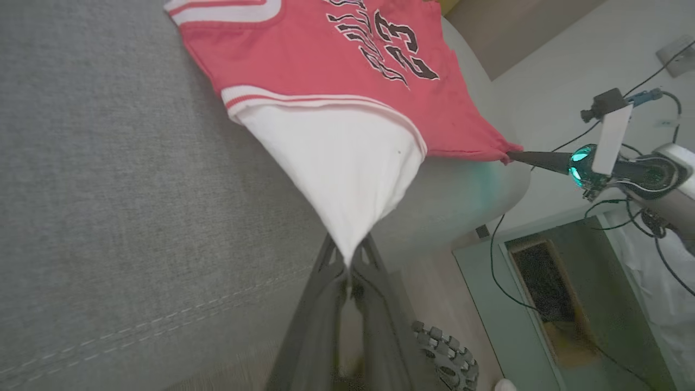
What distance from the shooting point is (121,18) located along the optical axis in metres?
0.13

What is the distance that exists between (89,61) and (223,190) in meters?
0.09

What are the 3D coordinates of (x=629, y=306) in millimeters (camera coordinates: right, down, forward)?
(774, 325, 674)

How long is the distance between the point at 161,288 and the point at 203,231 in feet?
0.10

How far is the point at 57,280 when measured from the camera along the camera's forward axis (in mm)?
96

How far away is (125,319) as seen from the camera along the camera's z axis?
0.11 metres

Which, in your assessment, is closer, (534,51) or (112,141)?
(112,141)

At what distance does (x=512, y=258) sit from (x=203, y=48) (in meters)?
1.02

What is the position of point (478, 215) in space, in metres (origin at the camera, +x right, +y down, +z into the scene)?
(0.183, 0.038, 0.365)

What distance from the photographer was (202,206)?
135mm

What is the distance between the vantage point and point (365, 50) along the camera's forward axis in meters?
0.25

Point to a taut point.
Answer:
[348,239]

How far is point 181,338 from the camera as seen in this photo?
0.396ft

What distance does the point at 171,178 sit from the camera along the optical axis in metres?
0.13

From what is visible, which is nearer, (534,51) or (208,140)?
(208,140)

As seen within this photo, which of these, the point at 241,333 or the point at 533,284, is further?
the point at 533,284

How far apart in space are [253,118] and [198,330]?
110 mm

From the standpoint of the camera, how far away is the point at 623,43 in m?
0.72
